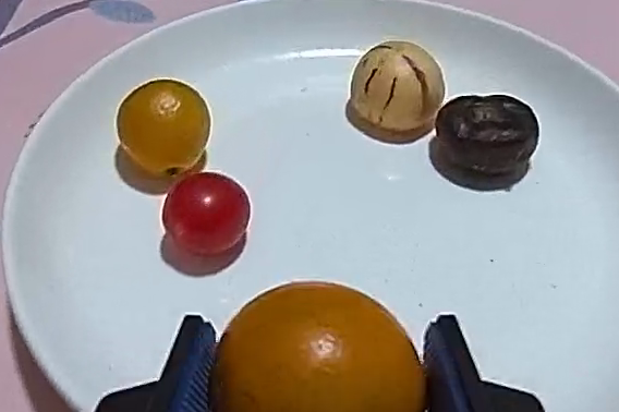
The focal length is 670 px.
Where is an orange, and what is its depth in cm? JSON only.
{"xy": [319, 386], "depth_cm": 10.1}
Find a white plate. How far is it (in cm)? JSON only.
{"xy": [601, 282], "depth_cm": 23.2}
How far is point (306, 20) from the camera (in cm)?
32.6
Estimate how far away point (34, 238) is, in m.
0.214
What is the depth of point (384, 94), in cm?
27.7
